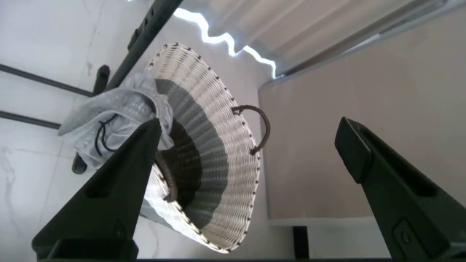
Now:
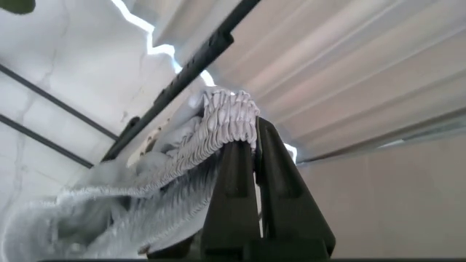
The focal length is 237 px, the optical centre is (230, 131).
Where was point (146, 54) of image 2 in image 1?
out of view
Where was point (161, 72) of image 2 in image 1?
[111, 4]
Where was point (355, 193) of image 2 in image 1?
[339, 96]
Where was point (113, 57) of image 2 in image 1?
out of view
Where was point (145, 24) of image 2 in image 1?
out of view
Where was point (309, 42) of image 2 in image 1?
out of view
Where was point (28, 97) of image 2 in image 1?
out of view
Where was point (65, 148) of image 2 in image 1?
[40, 118]
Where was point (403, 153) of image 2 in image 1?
[381, 48]
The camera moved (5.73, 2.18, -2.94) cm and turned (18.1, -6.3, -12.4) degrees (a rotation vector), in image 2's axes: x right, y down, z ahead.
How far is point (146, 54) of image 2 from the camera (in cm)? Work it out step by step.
In image 1: out of view, so can't triangulate
Depth ≈ 116.6 cm
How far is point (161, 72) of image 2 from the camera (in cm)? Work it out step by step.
In image 1: (111, 4)
Lens distortion: small
Without the rotation = (111, 4) rotated by (-18.1, 6.3, 12.4) degrees = (171, 75)
Shift in x = 171 - 161 = 10 px
Pixels from centre = 171 - 230 = -59 px
Depth = (focal length · move right - pixels from centre · move ahead) / shift = (237 · 5.73 - (-59) · (-2.94)) / 10 = (1358.01 - 173.46) / 10 = 1184.55 / 10 = 118.5 cm
